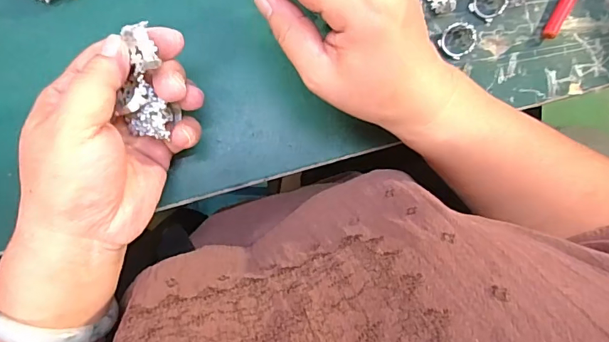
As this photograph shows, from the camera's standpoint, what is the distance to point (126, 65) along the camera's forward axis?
217mm

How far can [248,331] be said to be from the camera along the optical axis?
0.610 feet

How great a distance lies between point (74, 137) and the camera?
196 millimetres

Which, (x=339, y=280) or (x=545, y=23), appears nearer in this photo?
(x=339, y=280)

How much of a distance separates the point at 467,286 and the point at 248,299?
9.6 centimetres

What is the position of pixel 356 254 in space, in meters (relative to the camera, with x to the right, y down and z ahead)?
(0.025, 0.040, 0.211)

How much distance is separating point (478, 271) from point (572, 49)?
0.741ft

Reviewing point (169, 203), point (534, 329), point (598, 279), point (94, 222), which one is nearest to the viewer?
point (534, 329)

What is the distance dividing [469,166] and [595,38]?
16.5cm

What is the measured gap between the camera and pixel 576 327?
6.24 inches

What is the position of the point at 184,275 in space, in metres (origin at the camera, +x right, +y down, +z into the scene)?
(-0.064, 0.056, 0.236)

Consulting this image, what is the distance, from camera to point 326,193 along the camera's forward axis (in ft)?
0.950

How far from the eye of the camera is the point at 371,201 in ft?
0.839

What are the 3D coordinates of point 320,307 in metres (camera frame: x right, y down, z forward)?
(0.006, 0.057, 0.185)

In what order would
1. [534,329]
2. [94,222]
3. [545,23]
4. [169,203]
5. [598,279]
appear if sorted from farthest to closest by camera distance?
[545,23], [169,203], [94,222], [598,279], [534,329]

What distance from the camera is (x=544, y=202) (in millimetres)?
269

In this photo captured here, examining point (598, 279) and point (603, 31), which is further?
point (603, 31)

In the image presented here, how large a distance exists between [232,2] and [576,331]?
25.2 centimetres

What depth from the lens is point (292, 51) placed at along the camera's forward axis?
0.234m

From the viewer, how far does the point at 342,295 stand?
0.188 metres

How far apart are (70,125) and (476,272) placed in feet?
0.605

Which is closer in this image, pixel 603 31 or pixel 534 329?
pixel 534 329
